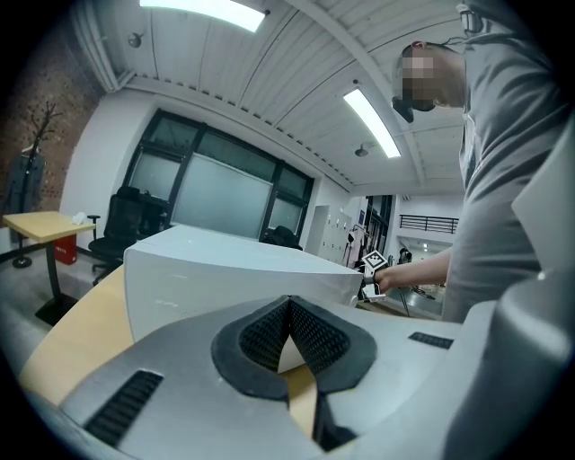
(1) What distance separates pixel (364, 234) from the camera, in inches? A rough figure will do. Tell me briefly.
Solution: From where the picture was taken, pixel (364, 234) is about 147 in away.
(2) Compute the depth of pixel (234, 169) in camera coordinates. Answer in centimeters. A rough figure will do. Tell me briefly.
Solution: The range from the camera to pixel (234, 169) is 237 cm.
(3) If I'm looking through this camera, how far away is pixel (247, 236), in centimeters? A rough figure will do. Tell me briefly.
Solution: In this image, the depth of pixel (247, 236) is roughly 269 cm.
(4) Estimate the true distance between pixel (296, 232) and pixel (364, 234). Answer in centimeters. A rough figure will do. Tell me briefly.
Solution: The distance from pixel (296, 232) to pixel (364, 234) is 207 cm.
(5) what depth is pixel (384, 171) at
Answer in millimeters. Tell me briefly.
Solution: The range from the camera to pixel (384, 171) is 2571 mm.
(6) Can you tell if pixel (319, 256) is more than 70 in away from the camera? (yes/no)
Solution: yes
